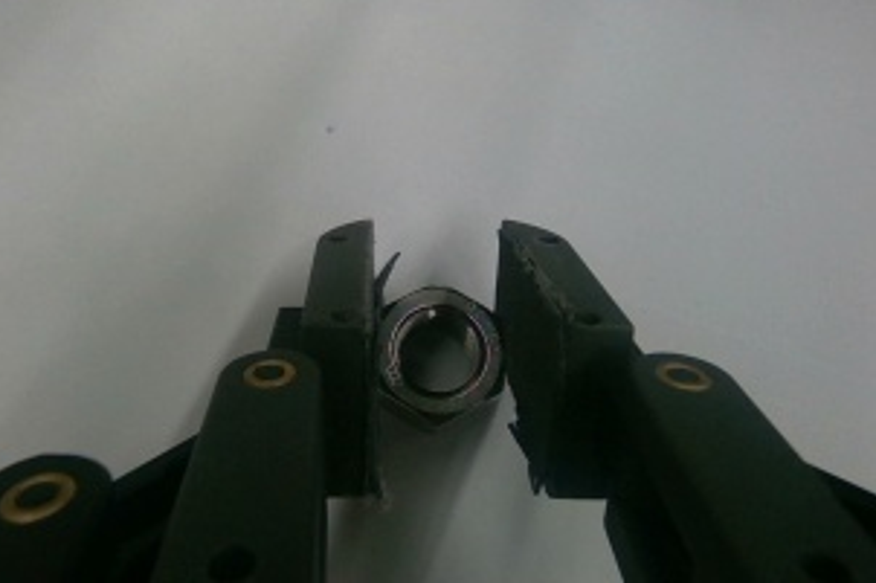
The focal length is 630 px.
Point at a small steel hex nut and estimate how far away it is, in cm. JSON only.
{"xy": [436, 314], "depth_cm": 9.3}
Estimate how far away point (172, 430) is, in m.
0.10
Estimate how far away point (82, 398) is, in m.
0.10
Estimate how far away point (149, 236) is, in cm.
11.7
